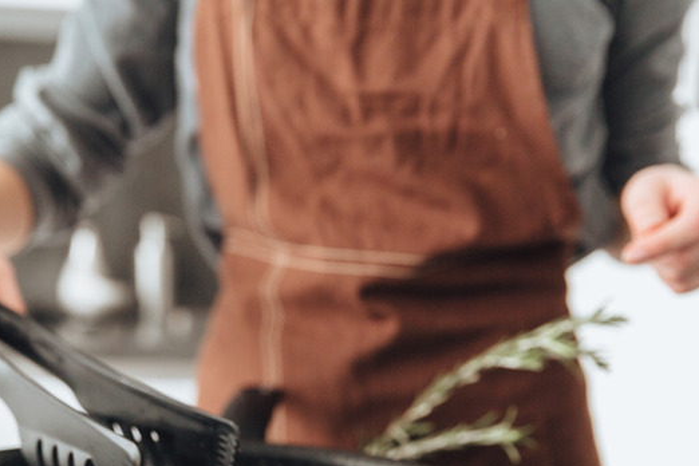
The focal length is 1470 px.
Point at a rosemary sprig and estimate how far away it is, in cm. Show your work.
Position in the image: (466, 374)
Endpoints: (370, 454), (616, 315)
Size in pixels = sqrt((616 - 370)^2 + (454 - 315)^2) = 283 px
Physical size: about 15.5 cm
Depth = focal length * physical size / size in pixels = 1470 * 15.5 / 283 = 80.5 cm
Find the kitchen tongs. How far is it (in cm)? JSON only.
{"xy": [110, 423], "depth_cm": 66.7}
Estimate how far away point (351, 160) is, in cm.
92.2
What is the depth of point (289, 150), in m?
0.934
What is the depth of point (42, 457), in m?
0.646
